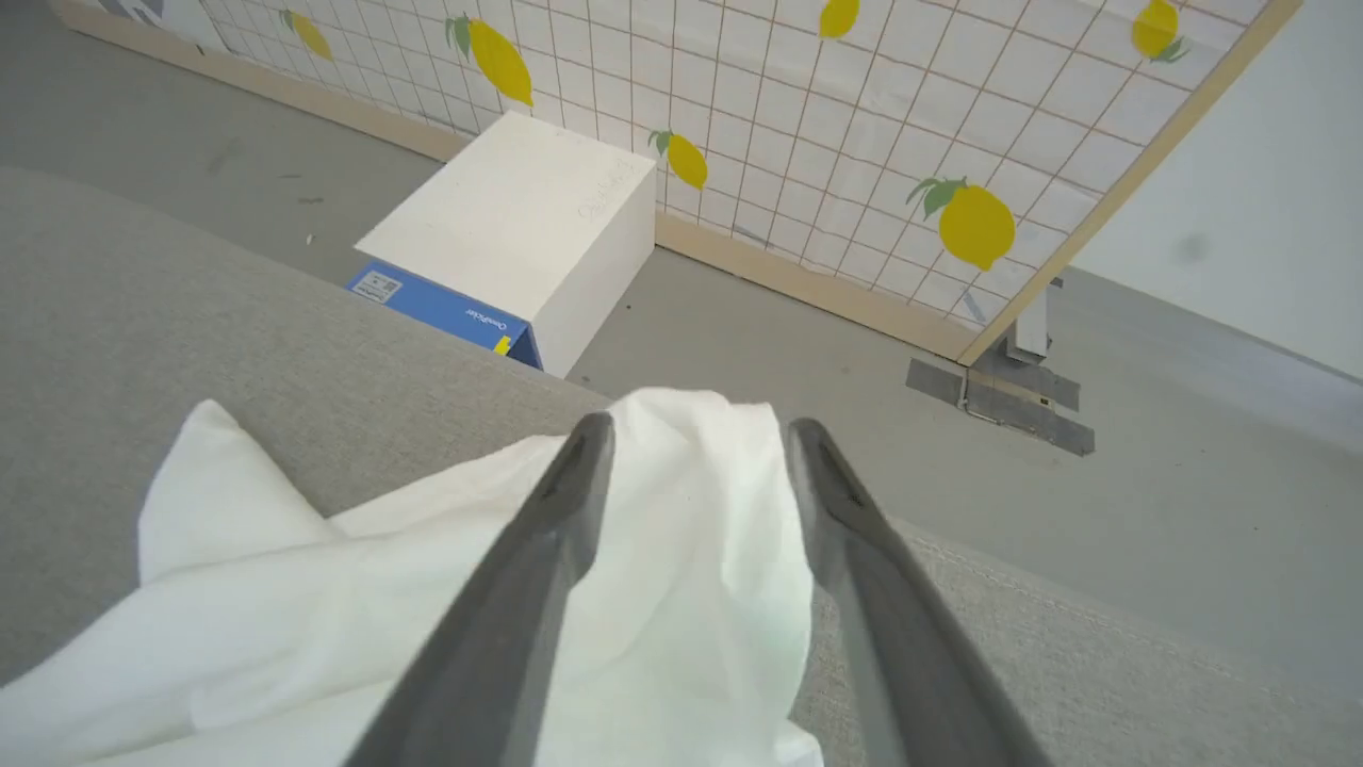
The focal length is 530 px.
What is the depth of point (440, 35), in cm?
63.9
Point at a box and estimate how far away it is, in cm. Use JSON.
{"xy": [513, 246], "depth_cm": 56.5}
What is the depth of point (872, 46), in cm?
45.9
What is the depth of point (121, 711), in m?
0.14
